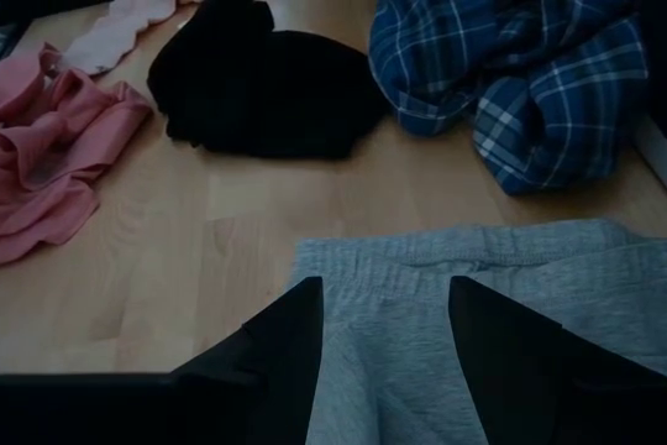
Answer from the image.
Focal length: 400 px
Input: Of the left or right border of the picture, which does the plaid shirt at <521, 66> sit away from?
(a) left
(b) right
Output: a
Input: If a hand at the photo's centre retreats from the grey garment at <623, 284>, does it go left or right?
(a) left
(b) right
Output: a
